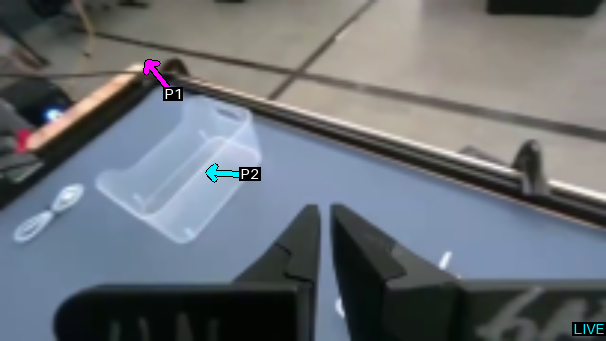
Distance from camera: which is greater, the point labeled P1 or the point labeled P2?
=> The point labeled P1.
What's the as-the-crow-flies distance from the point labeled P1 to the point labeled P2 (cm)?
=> About 284.1 cm.
